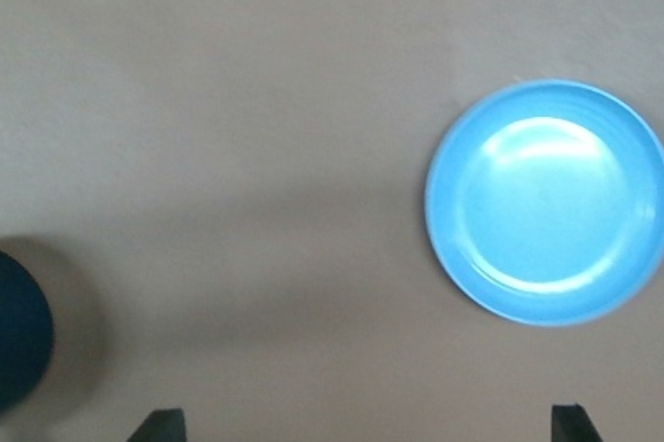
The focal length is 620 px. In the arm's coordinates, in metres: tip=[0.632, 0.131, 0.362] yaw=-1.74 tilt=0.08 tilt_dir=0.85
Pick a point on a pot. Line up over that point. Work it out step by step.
Pot: at (8, 327)
Where the gripper would land: (422, 230)
Gap right in the picture ≈ -0.324 m
Gap up in the picture ≈ -0.069 m
Picture right, in the arm's axes = (cos(yaw), sin(yaw)) = (cos(-1.74), sin(-1.74)) = (-0.168, -0.986)
Picture up, in the arm's axes = (-sin(yaw), cos(yaw)) = (0.986, -0.168)
Move = gap right × picture right + gap up × picture up = -0.324 × (-0.168, -0.986) + (-0.069) × (0.986, -0.168) = (-0.014, 0.331) m
New position = tip + move = (0.632, 0.131) + (-0.014, 0.331) = (0.618, 0.462) m
Length of the move = √((-0.014)² + 0.331²) = 0.331 m
Lined up before moving (within 0.02 m)? 0.331 ≥ 0.02, so no
